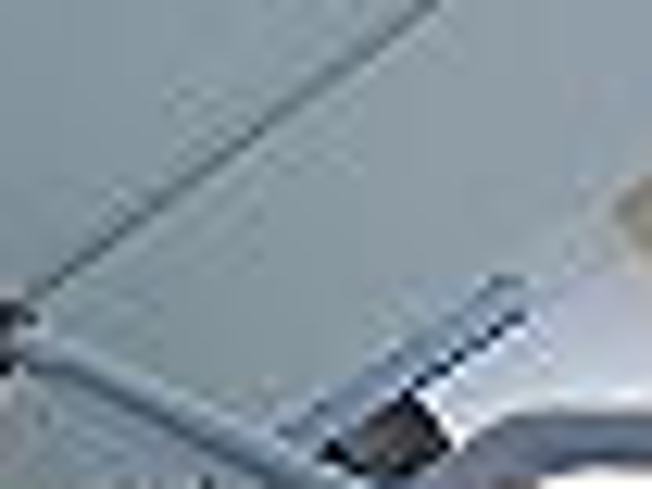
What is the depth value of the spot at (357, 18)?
17.0 inches

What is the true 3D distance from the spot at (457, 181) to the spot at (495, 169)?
0.6 inches

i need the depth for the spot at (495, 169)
16.9 inches

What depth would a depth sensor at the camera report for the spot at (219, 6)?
16.9 inches

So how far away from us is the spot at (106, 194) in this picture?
16.8 inches

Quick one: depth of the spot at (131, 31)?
16.8 inches

